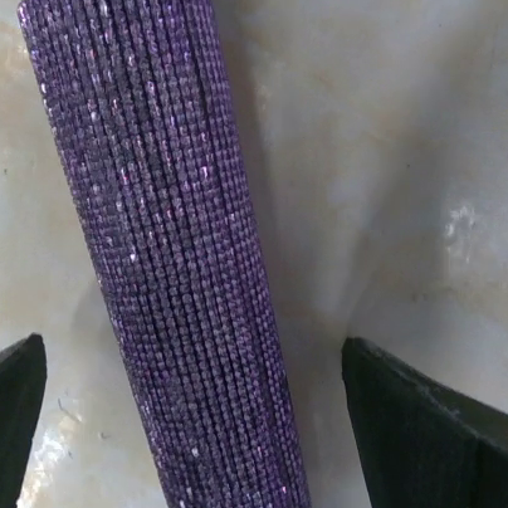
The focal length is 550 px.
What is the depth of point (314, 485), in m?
0.165
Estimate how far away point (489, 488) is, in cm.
7.4
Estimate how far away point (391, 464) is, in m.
0.111
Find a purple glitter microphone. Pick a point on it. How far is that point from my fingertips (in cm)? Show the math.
Where the fingertips would meet: pixel (194, 349), depth: about 14.9 cm
Purple glitter microphone: pixel (117, 24), depth: about 10.1 cm
Forward = object depth - fingertip depth = 10.1 - 14.9 = -4.8 cm
Right of the fingertips: about -1.3 cm
Down from the fingertips: about -6.7 cm
Total distance = sqrt(forward^2 + right^2 + down^2) = sqrt((-4.8)^2 + (-1.3)^2 + (-6.7)^2) = 8.3 cm
